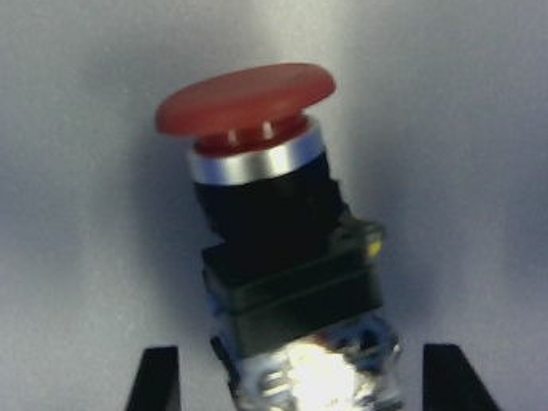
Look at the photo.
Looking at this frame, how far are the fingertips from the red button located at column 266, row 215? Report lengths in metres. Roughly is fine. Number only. 0.04
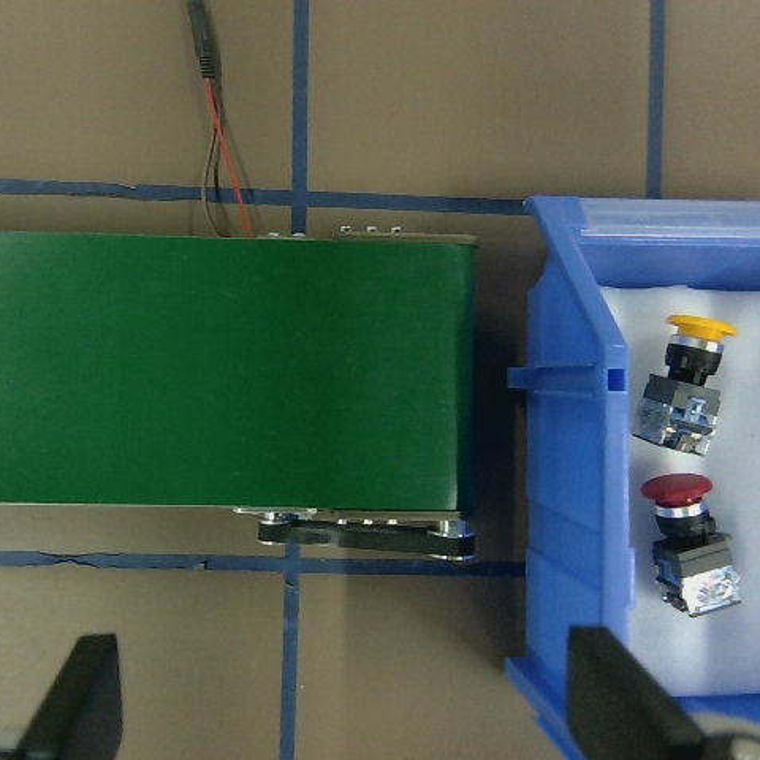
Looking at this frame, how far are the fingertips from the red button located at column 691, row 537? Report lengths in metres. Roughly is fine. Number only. 0.36
